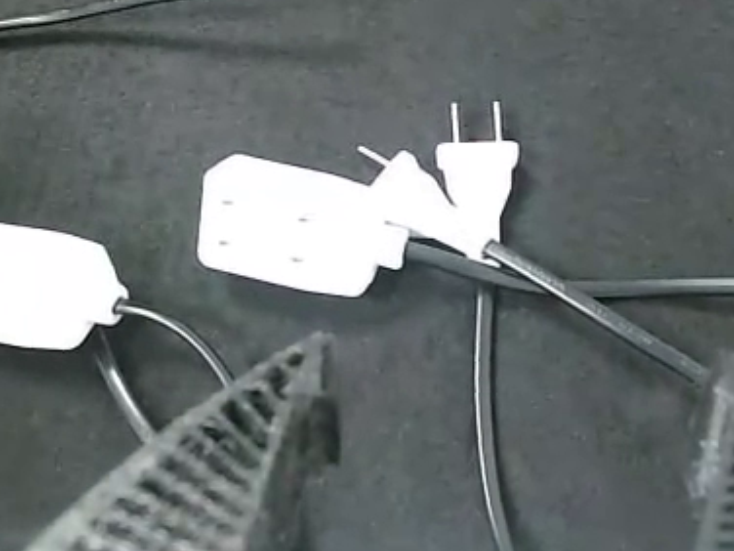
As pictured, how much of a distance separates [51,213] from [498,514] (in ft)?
0.527

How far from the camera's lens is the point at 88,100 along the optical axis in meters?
0.290

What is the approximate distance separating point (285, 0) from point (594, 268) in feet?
0.447

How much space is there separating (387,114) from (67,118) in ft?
0.342

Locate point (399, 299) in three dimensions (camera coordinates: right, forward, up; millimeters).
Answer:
(9, 251, -7)

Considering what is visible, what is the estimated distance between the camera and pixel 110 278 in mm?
247

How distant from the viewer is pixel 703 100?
261 mm

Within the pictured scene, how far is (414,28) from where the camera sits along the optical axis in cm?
28.3

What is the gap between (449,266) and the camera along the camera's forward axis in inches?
9.70

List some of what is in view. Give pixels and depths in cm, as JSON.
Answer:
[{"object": "two-prong plug", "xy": [477, 170], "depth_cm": 25.5}]

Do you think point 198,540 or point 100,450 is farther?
point 100,450

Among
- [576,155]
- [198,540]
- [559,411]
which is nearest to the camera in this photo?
[198,540]

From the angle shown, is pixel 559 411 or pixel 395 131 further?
pixel 395 131

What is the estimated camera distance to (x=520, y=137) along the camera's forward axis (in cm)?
26.4

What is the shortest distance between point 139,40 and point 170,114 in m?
0.033

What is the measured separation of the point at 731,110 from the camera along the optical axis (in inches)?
10.17

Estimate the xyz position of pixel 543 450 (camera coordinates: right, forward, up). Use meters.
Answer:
(0.046, 0.230, -0.045)

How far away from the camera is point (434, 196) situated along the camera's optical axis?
9.70 inches
